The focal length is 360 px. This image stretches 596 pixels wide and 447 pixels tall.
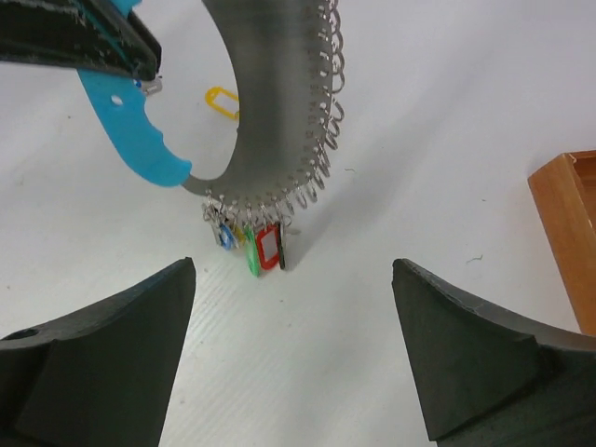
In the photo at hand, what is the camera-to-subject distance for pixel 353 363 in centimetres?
28.5

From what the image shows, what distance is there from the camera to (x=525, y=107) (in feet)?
1.208

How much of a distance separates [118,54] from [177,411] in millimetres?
245

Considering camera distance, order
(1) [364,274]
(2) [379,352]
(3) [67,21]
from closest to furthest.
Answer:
(3) [67,21] → (2) [379,352] → (1) [364,274]

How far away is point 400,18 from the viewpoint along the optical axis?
0.406m

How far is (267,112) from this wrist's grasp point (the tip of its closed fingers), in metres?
0.090

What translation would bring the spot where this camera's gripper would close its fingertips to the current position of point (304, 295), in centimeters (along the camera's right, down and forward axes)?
(0.8, 4.2, 15.3)

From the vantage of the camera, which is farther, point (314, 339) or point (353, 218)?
point (353, 218)

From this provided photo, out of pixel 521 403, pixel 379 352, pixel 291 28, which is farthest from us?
pixel 379 352

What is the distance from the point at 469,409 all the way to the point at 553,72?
431 mm

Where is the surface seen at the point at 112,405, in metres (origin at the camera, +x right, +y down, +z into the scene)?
(-0.043, 0.041, 0.083)

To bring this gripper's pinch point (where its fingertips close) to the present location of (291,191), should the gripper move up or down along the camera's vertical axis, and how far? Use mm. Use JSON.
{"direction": "up", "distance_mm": 38}

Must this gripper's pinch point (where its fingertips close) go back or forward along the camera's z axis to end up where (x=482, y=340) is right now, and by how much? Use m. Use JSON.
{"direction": "back", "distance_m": 0.072}

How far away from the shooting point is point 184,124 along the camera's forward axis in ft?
1.167

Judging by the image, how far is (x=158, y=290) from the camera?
0.360 ft

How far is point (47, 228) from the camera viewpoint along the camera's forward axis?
319 millimetres

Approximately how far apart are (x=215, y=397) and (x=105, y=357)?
22.3 cm

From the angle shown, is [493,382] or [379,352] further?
[379,352]

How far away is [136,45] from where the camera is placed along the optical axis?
0.501 ft

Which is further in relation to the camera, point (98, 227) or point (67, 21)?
point (98, 227)

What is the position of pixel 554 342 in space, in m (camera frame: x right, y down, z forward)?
(0.048, 0.022, 0.068)

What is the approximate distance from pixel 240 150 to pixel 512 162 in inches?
10.88

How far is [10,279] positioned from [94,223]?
3.16 inches

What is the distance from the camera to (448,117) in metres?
0.363

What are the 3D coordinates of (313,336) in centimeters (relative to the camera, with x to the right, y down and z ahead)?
(1.2, 9.0, 29.2)

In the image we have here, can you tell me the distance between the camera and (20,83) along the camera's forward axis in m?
0.369

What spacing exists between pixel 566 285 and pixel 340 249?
19.4 centimetres
